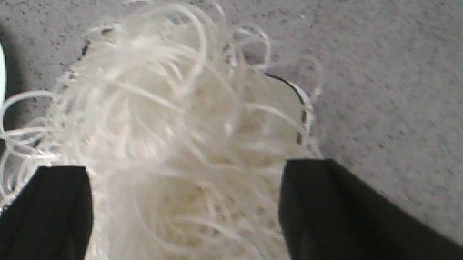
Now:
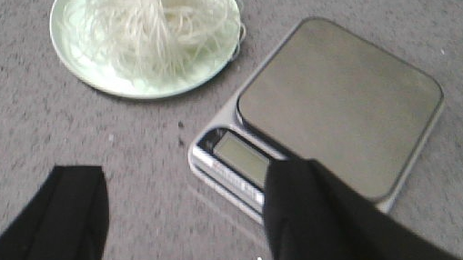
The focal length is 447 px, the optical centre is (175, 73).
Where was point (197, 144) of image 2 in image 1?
out of view
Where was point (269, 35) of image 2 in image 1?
[64, 64]
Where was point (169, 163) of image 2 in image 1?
out of view
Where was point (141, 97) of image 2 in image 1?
out of view
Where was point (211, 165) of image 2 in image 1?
out of view
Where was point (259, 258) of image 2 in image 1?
out of view
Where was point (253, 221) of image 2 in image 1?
out of view
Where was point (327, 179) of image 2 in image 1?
on the gripper
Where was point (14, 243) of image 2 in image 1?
on the gripper
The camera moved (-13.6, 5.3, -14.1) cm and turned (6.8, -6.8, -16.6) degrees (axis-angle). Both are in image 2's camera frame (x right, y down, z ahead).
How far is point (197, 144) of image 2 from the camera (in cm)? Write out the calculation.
In image 1: out of view, so can't triangulate
Depth by eye ≈ 36.2 cm
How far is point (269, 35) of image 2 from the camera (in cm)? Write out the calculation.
In image 1: (64, 64)
Lens distortion: small
Without the rotation = (64, 64) rotated by (-6.8, 6.8, 16.6) degrees = (118, 93)
Shift in x = 118 - 269 = -151 px
Pixels from centre = 118 - 175 = -57 px
Depth = (focal length * move right - pixels from centre * move ahead) / shift = (447 * (-13.6) - (-57) * (-14.1)) / (-151) = (-6079.2 - 803.7) / (-151) = -6882.9 / (-151) = 45.6 cm
